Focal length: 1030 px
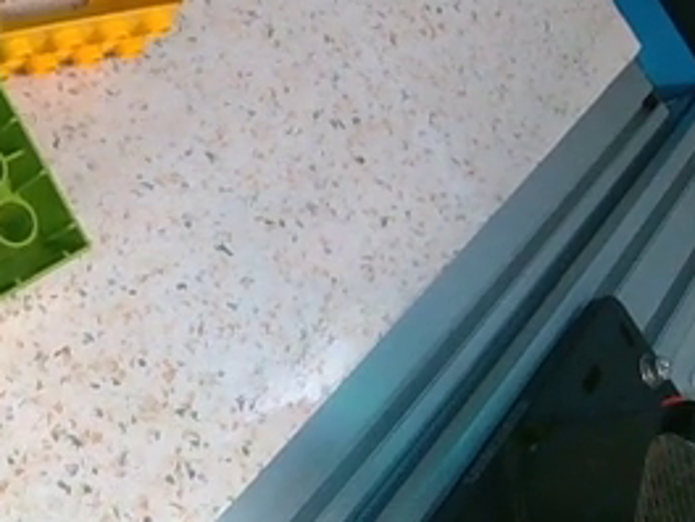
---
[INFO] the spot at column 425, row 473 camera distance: 14.1 inches
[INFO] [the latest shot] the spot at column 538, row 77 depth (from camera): 18.6 inches
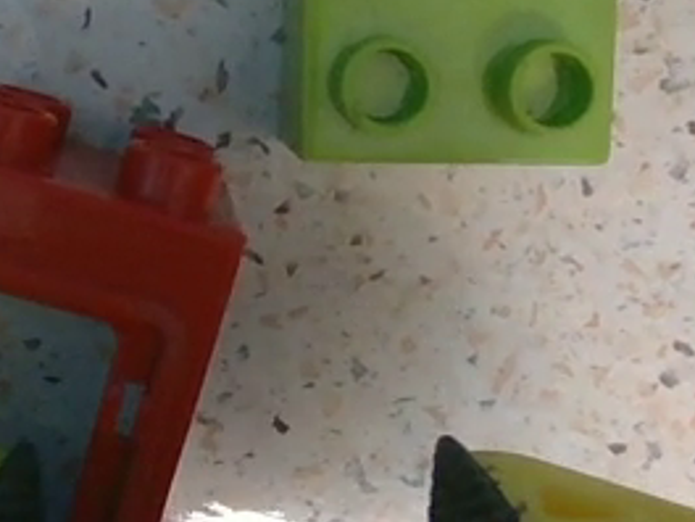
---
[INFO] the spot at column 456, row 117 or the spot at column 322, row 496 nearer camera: the spot at column 456, row 117
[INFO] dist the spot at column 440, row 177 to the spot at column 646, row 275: 1.1 inches
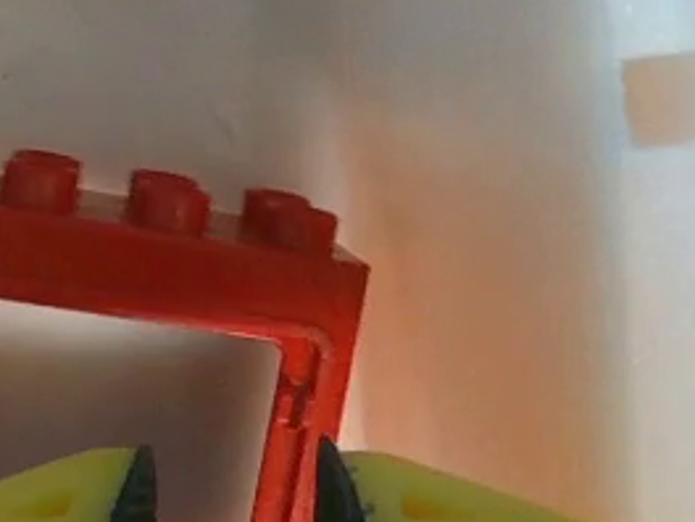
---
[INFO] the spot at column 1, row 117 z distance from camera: 5.5 inches
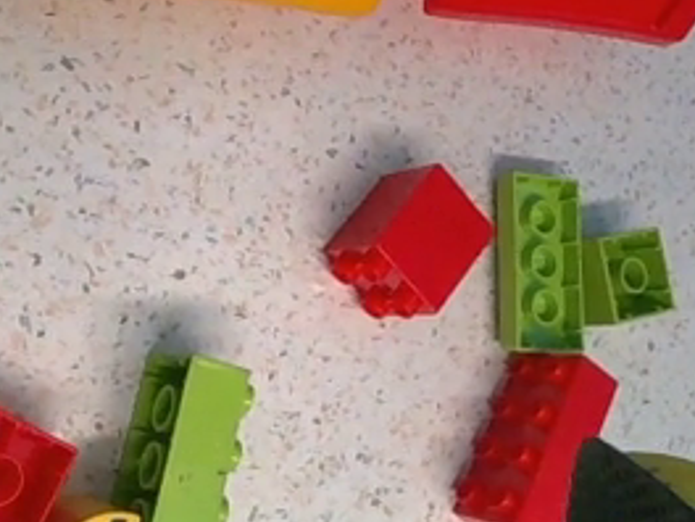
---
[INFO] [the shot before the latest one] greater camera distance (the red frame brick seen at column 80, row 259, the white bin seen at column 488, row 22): the red frame brick
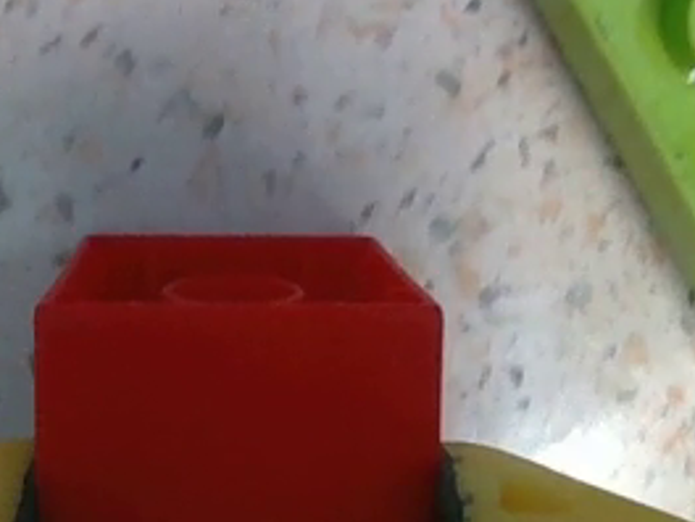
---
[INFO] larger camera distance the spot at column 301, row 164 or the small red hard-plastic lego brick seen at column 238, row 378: the spot at column 301, row 164
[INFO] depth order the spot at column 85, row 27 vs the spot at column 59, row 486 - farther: the spot at column 85, row 27
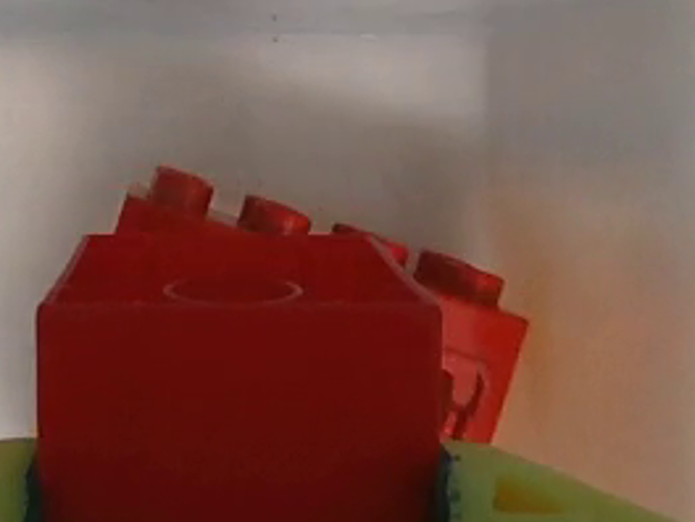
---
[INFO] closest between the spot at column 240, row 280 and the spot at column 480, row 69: the spot at column 240, row 280
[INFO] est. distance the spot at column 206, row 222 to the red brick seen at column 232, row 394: 3.0 inches
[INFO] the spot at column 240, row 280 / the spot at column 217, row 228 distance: 2.4 inches
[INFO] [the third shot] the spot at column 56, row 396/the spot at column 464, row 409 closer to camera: the spot at column 464, row 409
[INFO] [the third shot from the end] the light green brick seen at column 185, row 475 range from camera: 11.2 inches
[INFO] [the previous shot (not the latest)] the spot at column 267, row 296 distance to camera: 3.5 inches
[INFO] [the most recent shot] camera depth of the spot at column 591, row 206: 5.7 inches
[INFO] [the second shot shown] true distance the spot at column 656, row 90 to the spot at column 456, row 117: 1.4 inches
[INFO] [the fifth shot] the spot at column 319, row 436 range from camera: 3.2 inches
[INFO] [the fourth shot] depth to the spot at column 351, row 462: 13.8 inches
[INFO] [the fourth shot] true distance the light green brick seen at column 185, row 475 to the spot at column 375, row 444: 3.5 inches
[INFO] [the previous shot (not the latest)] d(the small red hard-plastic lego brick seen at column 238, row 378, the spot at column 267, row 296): 0.5 inches
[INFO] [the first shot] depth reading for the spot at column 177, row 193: 12.5 inches
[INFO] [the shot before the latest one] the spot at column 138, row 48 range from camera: 4.2 inches
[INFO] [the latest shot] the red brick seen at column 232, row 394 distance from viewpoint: 3.2 inches
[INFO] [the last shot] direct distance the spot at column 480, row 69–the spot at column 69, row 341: 4.9 inches
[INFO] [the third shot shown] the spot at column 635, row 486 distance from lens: 3.3 inches
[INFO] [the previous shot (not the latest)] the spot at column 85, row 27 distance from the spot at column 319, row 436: 2.0 inches
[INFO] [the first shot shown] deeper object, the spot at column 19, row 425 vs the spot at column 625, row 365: the spot at column 625, row 365
